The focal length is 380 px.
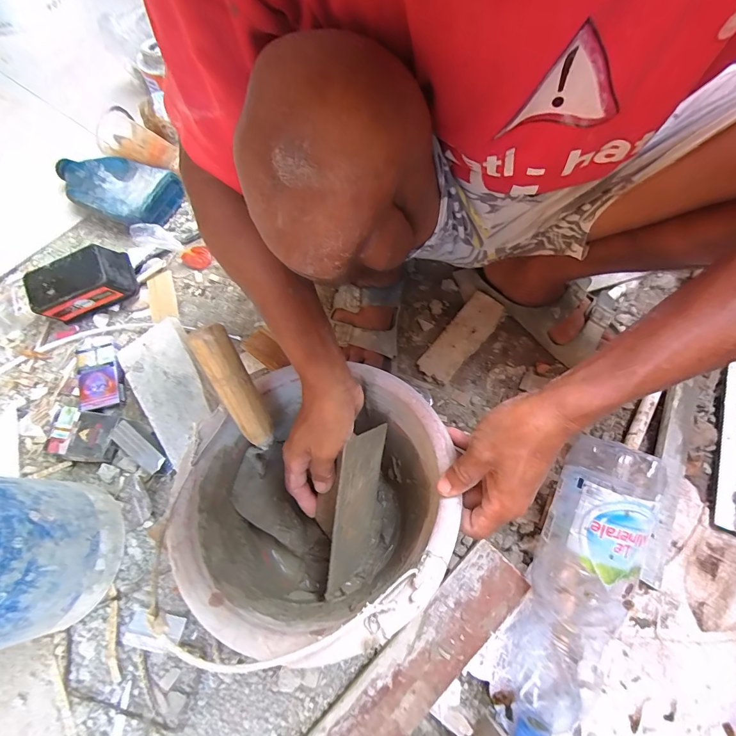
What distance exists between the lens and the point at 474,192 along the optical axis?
0.392 m

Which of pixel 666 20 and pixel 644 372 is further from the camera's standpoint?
pixel 644 372

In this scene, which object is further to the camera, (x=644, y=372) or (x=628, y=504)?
(x=628, y=504)

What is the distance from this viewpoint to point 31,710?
1.471 feet

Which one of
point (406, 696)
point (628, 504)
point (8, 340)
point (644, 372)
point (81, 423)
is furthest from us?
point (8, 340)

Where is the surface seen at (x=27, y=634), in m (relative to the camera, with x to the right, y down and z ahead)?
(-0.354, 0.277, 0.395)

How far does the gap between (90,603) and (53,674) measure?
96 mm

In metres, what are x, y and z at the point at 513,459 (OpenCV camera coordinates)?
(0.105, 0.066, 0.275)

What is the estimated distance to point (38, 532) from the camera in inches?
15.13

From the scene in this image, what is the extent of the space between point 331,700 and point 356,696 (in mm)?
41

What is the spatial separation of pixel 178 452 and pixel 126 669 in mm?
243

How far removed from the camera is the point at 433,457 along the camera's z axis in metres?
0.346

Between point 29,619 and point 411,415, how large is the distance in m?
0.437

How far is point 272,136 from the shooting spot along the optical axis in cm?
18.6

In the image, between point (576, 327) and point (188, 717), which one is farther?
point (576, 327)

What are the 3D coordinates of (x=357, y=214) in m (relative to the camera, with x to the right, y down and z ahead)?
(-0.006, -0.083, 0.205)

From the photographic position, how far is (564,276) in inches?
19.43

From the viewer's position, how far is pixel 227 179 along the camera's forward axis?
318mm

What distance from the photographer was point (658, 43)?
194 millimetres

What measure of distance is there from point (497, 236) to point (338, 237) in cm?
30.5

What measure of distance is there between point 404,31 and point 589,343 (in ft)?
1.537

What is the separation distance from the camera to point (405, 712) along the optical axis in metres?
0.394

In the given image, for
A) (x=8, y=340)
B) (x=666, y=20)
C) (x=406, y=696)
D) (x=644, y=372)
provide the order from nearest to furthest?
(x=666, y=20)
(x=644, y=372)
(x=406, y=696)
(x=8, y=340)
